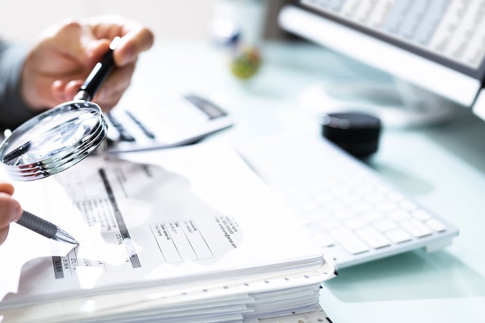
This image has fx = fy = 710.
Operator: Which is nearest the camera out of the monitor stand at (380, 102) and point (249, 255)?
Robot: Point (249, 255) is closest.
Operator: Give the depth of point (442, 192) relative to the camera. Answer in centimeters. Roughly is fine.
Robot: I'd estimate 79 centimeters.
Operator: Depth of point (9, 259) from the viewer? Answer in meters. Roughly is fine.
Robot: I'd estimate 0.58 meters.
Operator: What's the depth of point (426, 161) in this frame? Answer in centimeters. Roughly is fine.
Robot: Its depth is about 86 centimeters.
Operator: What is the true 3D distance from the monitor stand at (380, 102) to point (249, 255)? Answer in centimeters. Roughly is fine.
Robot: Close to 56 centimeters.
